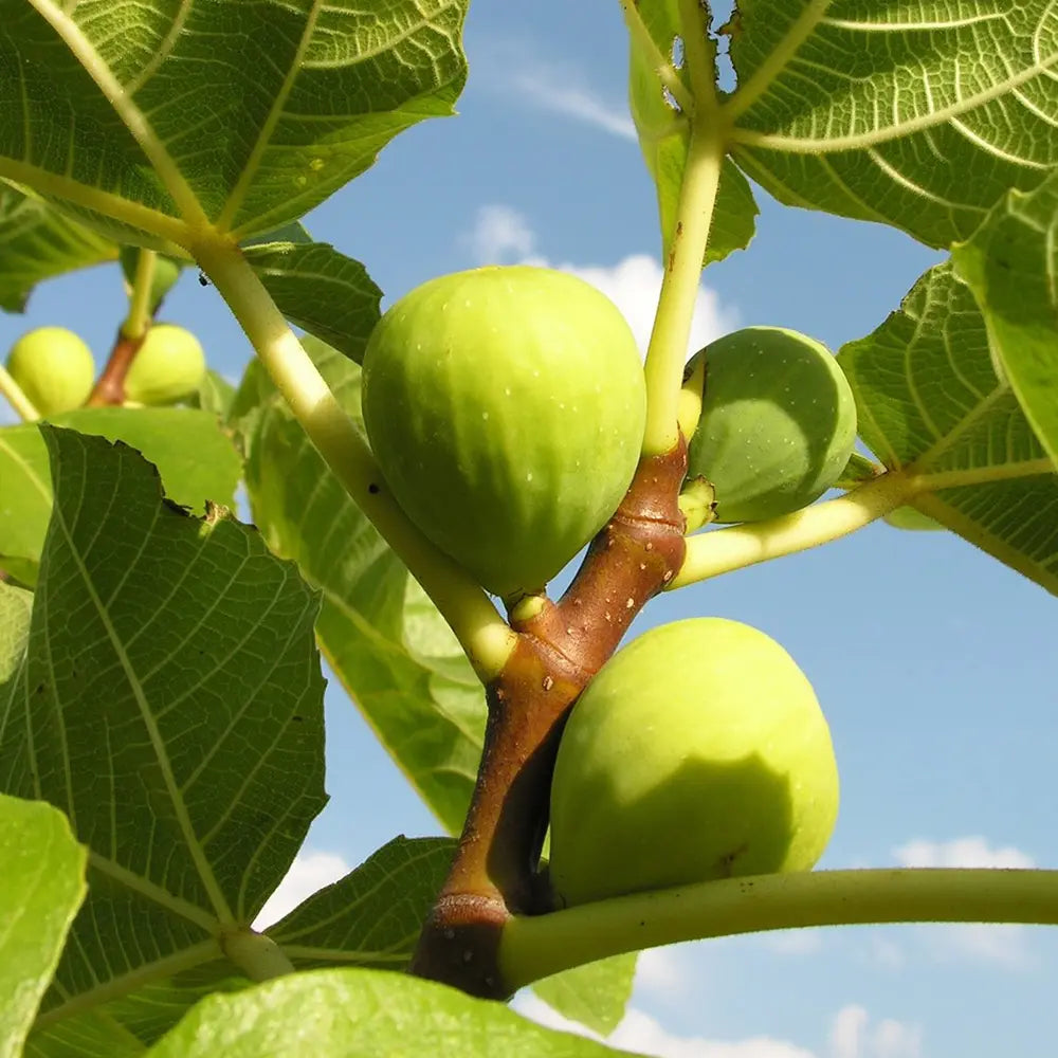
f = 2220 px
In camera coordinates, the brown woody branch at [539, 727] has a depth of 0.311 meters.
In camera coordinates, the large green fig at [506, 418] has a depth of 0.302 meters.
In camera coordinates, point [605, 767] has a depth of 0.297 meters.
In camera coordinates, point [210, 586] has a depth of 0.343 meters.
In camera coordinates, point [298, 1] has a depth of 0.335 meters.
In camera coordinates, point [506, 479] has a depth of 0.305 meters.
